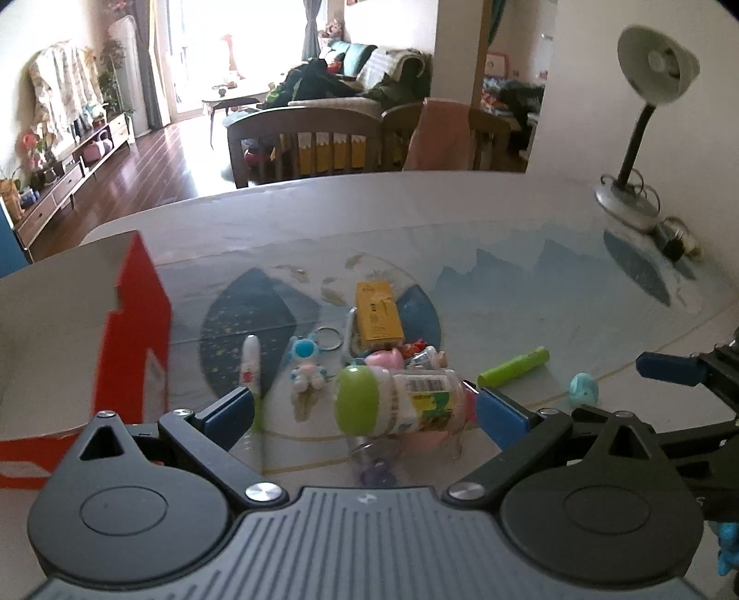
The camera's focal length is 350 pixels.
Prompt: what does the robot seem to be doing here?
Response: It seems to be picking up small items from the table, starting with a green-capped bottle.

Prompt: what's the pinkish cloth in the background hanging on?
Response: the back of a wooden chair

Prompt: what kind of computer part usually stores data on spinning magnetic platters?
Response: a hard disk drive

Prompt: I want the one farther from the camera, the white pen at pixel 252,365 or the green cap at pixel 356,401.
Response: The white pen

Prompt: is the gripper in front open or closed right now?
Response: open, around the bottle

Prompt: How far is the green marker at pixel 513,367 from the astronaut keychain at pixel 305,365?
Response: 189 millimeters

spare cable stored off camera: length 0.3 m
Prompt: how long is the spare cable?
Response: 0.3 m

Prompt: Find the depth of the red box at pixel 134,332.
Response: 237 millimeters

